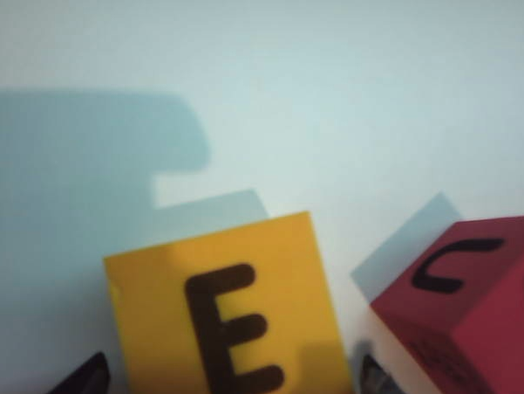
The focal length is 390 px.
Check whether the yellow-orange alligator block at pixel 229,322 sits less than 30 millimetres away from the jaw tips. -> yes
